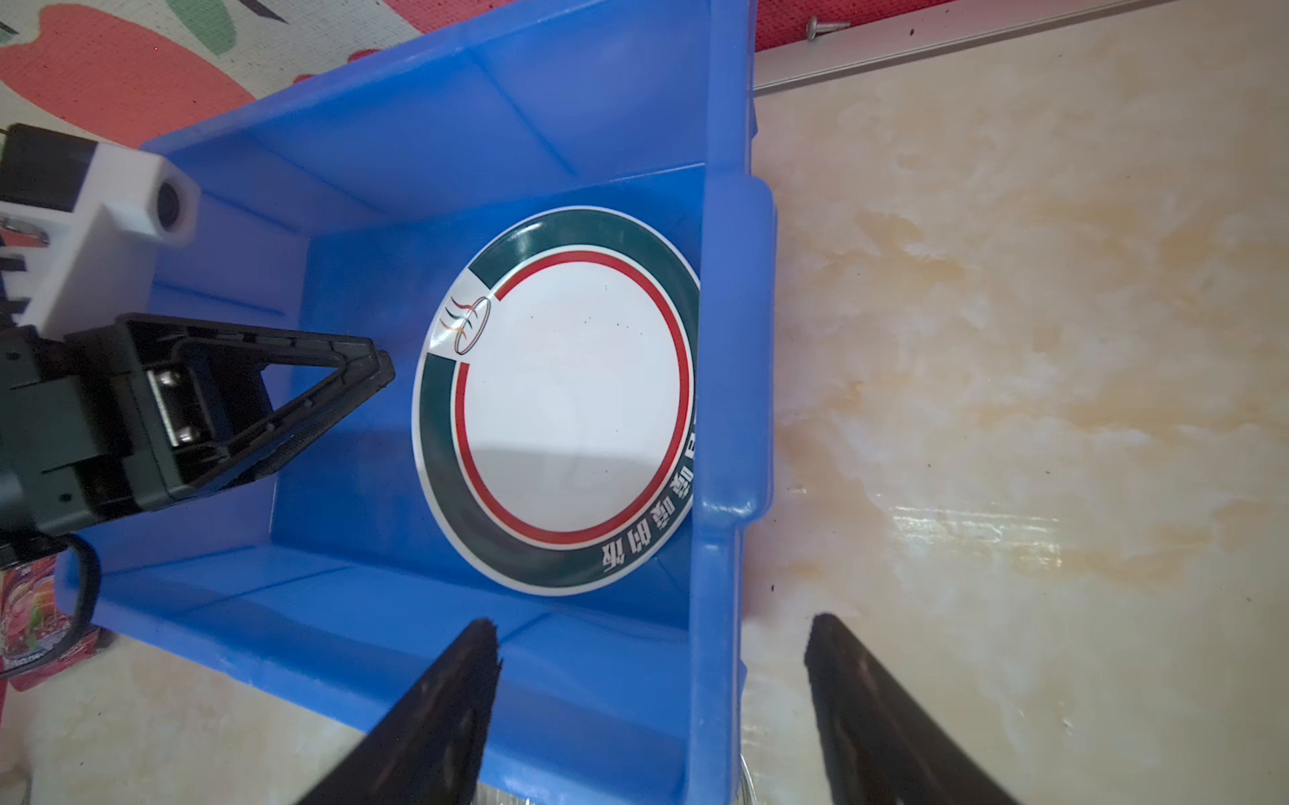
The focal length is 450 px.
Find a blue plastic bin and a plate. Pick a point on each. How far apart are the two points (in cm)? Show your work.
Blue plastic bin: at (302, 582), depth ≈ 24.8 cm
Plate: at (552, 398), depth ≈ 23.7 cm
Difference across the image ≈ 17.1 cm
Depth difference = 24.8 − 23.7 = 1.1 cm
Total distance = √(difference across the image² + depth difference²) = √(17.1² + 1.1²) = 17.1 cm
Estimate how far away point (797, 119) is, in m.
0.223
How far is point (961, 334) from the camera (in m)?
0.186
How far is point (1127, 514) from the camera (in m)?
0.161
